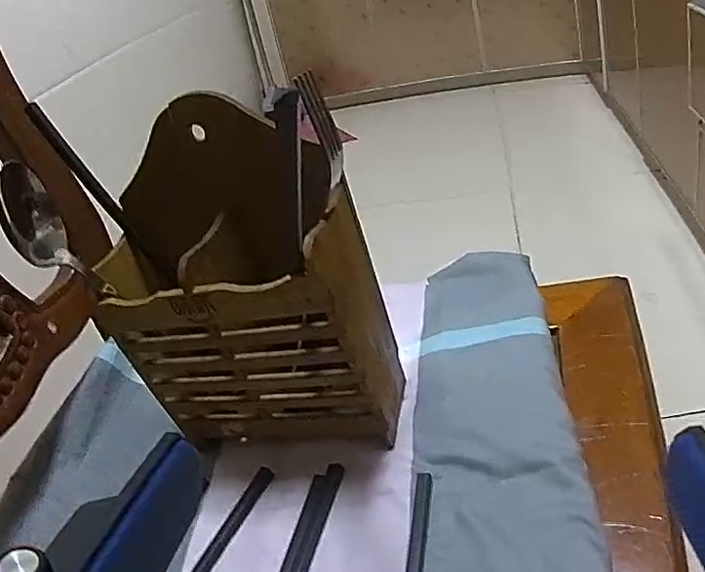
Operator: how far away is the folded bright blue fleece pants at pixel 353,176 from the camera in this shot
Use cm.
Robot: no folded bright blue fleece pants in view
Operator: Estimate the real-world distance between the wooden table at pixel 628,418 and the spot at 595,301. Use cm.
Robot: 10.7
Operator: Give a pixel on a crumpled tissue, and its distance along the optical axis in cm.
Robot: no crumpled tissue visible
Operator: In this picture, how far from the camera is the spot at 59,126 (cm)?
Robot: 101.1
